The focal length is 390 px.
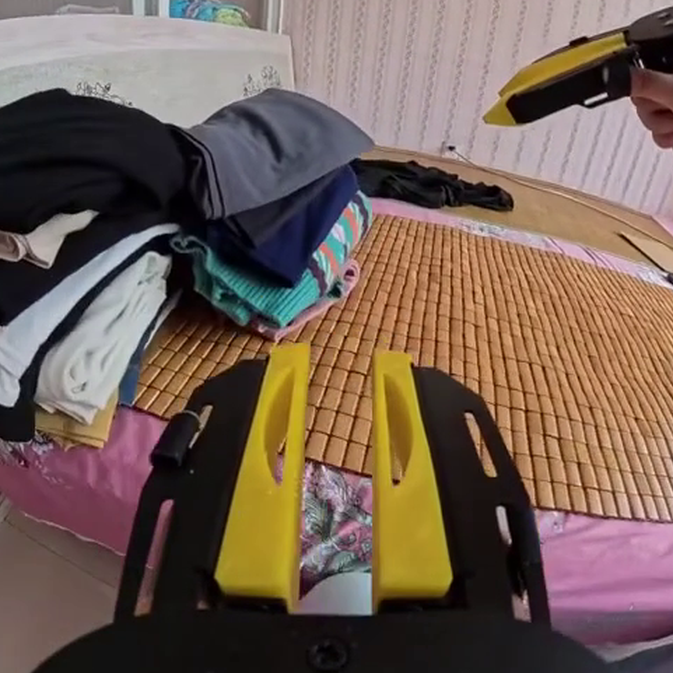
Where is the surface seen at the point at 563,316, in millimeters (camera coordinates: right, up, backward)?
(552, 50, -868)

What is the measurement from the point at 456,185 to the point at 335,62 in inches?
48.86

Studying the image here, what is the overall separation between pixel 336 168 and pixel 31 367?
1.967ft

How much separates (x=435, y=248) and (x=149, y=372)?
2.676ft

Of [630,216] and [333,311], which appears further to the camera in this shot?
[630,216]

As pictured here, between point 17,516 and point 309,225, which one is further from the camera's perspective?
point 17,516

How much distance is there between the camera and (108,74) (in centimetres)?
83.7

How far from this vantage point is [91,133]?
15.76 inches

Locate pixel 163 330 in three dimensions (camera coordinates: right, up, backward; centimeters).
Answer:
(-33.1, 1.2, -71.2)

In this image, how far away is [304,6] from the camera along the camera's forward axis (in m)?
1.824

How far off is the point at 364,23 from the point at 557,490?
2.411 metres

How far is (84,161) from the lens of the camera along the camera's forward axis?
0.381 meters

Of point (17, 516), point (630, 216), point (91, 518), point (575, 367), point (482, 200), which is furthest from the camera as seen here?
point (630, 216)

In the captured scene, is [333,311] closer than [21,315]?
No

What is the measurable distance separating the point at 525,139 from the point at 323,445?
7.562 ft

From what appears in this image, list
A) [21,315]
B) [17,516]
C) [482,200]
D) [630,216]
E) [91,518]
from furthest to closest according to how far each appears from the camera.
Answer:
[630,216] → [482,200] → [17,516] → [91,518] → [21,315]

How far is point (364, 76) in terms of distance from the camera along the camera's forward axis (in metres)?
2.018

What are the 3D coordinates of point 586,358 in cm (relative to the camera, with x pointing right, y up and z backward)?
(53.6, -4.5, -74.4)

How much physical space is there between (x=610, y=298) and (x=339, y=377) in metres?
0.880

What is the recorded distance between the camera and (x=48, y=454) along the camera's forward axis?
1.709 ft

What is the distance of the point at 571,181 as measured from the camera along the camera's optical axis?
2097mm

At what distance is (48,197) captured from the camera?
0.342m

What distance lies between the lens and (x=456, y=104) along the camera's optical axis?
6.576ft
